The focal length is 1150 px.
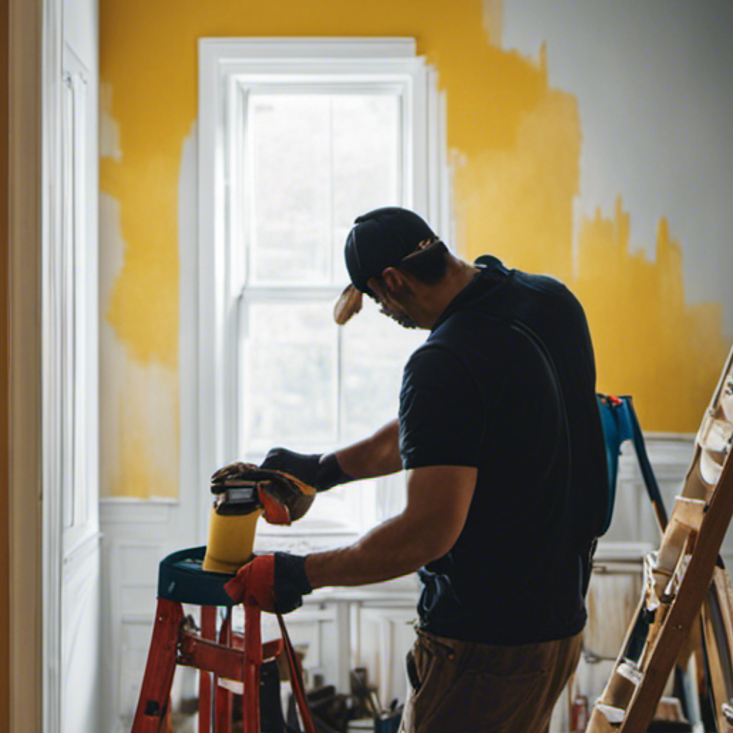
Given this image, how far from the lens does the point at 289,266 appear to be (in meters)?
4.55

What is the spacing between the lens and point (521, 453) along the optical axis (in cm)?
208

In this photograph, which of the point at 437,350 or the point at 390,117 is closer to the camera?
the point at 437,350

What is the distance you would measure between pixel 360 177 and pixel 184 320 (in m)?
0.89

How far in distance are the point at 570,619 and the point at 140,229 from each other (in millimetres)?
2670

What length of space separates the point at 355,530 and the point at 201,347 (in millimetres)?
912

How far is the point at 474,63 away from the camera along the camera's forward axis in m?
4.35

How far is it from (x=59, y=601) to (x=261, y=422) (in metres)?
1.96

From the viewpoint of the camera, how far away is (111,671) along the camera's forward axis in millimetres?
4147

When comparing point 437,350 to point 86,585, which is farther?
point 86,585

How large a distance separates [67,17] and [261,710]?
2320 millimetres

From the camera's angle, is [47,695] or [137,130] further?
[137,130]

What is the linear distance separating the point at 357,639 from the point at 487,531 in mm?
2342

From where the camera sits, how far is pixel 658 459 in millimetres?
4315

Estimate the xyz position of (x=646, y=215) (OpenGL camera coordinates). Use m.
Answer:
(1.04, 0.56, -4.35)

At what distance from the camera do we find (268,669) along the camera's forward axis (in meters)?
2.04

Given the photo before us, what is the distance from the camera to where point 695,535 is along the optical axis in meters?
2.75

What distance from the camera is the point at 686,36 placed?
4.36m

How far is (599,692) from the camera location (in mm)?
4182

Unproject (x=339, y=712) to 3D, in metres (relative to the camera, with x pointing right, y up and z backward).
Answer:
(-0.10, -1.25, -4.12)

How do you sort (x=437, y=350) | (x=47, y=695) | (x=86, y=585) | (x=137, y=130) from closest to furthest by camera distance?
(x=437, y=350) < (x=47, y=695) < (x=86, y=585) < (x=137, y=130)

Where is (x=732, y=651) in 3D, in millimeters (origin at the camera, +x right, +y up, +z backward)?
(957, -746, -2994)

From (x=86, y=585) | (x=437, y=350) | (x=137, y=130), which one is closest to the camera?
(x=437, y=350)
